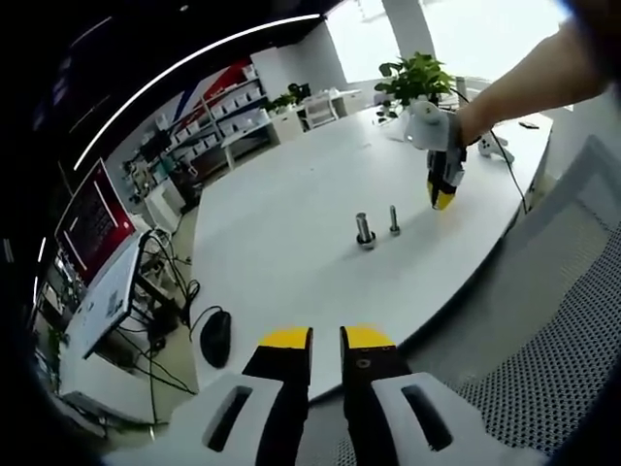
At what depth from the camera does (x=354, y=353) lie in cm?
8.1

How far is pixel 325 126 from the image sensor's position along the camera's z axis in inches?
45.23

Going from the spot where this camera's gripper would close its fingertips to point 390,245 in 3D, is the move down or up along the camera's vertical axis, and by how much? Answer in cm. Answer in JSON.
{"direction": "up", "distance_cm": 3.4}

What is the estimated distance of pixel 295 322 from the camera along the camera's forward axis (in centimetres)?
30.7

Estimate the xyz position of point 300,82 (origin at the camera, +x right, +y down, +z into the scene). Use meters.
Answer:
(-0.559, -3.895, 4.114)

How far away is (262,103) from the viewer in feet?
13.508

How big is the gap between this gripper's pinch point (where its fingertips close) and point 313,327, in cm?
19.1

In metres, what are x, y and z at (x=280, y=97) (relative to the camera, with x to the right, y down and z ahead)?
(-0.683, -2.280, 2.781)

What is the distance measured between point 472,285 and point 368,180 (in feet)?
1.242

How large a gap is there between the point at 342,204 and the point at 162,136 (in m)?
3.954

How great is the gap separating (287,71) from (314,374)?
18.777 ft

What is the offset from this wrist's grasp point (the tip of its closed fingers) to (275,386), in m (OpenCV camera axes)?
(-0.014, 0.002, -0.068)

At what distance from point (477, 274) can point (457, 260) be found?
46mm

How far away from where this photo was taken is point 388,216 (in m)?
0.410

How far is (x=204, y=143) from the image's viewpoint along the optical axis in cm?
403.0

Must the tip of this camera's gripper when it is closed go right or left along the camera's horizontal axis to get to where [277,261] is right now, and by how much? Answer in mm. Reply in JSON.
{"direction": "left", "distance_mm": 92}

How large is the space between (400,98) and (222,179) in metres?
1.045

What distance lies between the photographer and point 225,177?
3.477 feet

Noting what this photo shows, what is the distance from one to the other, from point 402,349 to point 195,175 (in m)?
4.862

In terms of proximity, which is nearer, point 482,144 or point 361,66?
point 482,144

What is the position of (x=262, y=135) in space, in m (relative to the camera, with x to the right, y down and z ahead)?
(-1.459, -2.452, 4.435)

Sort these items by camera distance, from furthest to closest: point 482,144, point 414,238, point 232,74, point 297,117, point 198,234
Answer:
point 232,74
point 297,117
point 198,234
point 482,144
point 414,238

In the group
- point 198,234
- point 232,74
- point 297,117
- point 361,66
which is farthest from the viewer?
point 232,74

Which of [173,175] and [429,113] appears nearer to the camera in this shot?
[429,113]

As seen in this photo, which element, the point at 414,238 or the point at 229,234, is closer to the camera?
the point at 414,238

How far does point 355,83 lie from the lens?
10.987 feet

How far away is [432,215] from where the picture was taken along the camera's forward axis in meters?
0.371
